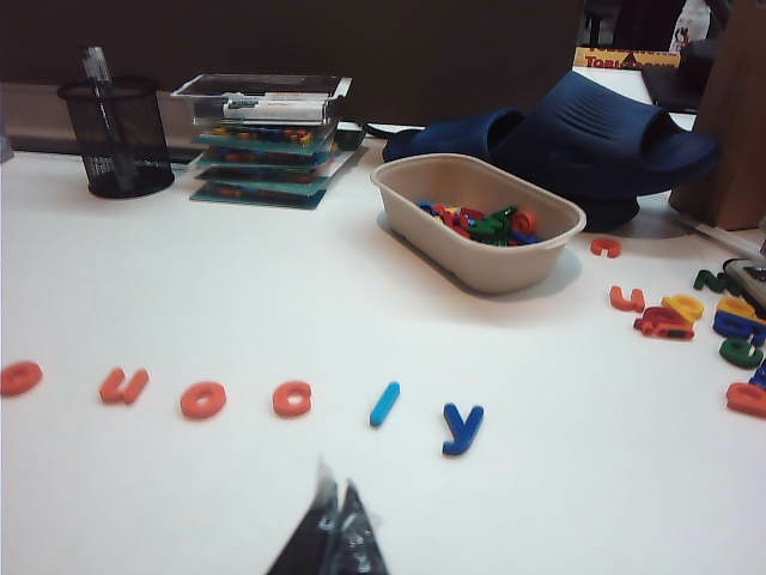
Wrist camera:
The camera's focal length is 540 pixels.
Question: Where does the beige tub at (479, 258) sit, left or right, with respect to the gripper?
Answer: right

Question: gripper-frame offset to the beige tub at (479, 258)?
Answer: Right: 6.6 centimeters; down: 10.1 centimeters; forward: 27.5 centimeters.

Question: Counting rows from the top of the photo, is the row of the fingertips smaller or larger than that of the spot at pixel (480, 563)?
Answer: Smaller.

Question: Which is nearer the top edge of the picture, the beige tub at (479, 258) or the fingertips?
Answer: The beige tub at (479, 258).

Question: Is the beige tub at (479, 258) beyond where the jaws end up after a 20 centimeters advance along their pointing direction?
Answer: Yep.

